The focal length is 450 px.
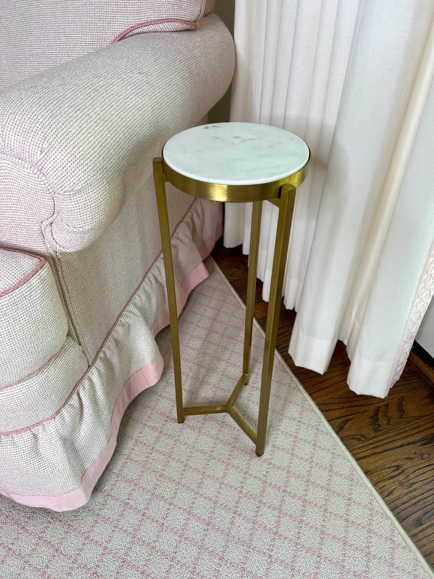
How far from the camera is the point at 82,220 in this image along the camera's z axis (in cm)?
63

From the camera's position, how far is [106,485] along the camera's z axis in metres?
0.93

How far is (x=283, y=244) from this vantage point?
0.68m

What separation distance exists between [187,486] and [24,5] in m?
1.13

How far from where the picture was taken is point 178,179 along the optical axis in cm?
65

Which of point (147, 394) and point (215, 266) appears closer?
point (147, 394)

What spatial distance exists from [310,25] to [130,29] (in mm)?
370

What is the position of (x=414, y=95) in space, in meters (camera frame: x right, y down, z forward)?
(0.34, -0.33, 0.77)

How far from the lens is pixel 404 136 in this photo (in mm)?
817

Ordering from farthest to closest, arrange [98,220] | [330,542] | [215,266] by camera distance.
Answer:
[215,266], [330,542], [98,220]

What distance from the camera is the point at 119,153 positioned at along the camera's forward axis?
0.67 m

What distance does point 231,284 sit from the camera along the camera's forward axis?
143cm

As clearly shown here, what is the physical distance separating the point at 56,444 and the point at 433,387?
2.92 ft

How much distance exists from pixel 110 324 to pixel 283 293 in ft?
1.84

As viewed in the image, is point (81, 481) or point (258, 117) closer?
point (81, 481)

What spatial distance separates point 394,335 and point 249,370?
14.7 inches

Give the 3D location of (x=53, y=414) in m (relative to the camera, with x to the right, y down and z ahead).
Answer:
(-0.28, 0.22, 0.77)

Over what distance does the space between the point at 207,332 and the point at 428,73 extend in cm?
80

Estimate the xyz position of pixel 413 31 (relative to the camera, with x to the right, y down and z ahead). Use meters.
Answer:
(0.30, -0.39, 0.68)

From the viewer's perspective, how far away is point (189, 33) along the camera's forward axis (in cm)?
98

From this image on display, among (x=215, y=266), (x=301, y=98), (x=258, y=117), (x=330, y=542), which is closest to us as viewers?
(x=330, y=542)

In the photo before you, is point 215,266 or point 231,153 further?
point 215,266

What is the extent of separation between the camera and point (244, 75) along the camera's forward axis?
47.0 inches
